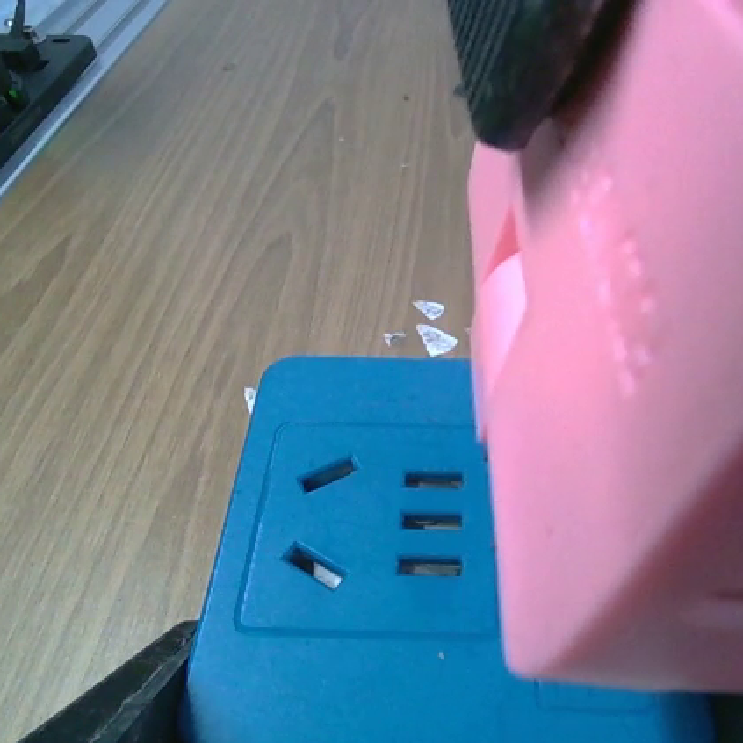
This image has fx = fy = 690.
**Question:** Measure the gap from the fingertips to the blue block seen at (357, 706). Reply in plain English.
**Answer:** The Euclidean distance from the gripper fingertips to the blue block seen at (357, 706) is 1.0 inches.

